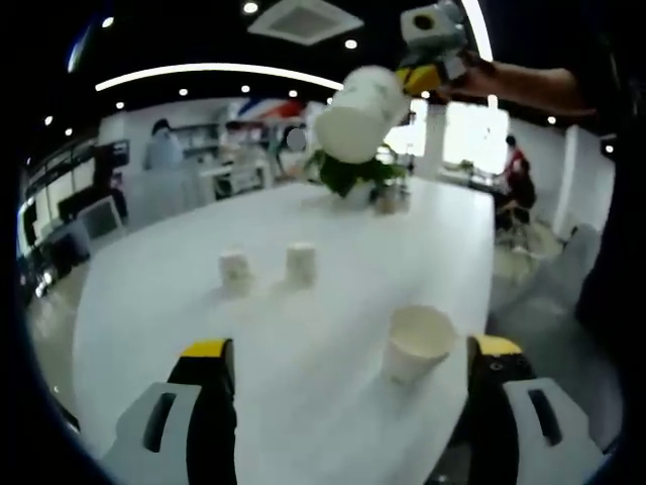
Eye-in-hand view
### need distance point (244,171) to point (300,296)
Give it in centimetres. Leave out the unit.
269.1

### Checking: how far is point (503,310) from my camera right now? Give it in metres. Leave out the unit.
0.307

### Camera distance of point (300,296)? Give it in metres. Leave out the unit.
0.377

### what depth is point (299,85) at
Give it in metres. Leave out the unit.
4.708

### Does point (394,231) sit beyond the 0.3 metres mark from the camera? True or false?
True.

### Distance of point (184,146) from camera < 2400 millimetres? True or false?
False.

